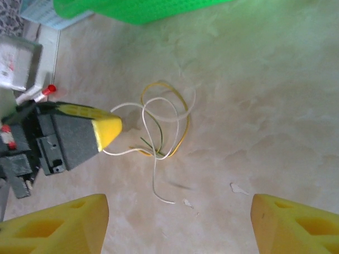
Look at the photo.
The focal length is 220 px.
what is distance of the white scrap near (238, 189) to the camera roughly 17.1 centimeters
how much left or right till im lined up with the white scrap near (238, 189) right: 4.6 centimeters
